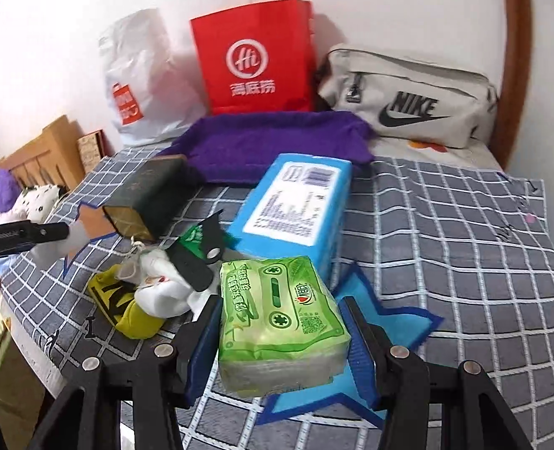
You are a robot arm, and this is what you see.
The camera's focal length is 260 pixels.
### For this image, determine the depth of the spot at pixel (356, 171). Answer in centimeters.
31.5 cm

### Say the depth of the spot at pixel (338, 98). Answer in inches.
18.0 in

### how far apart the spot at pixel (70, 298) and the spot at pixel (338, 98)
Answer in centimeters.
56.4 cm

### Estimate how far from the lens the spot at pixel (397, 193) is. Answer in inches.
11.9 in

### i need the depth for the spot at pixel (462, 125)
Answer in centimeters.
37.5 cm

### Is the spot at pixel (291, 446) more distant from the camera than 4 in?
yep

